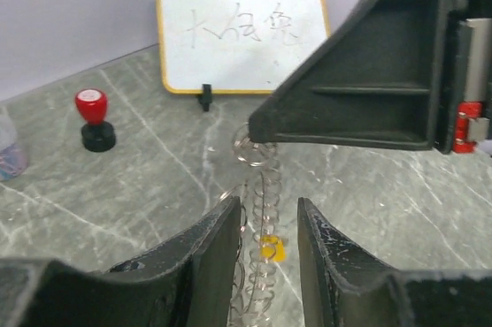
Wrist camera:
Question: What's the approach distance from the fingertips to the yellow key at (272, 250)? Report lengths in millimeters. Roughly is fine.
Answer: approx. 98 millimeters

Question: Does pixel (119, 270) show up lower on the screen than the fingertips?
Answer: yes

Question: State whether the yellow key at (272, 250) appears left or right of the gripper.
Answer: left

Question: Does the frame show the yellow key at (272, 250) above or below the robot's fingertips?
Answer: below

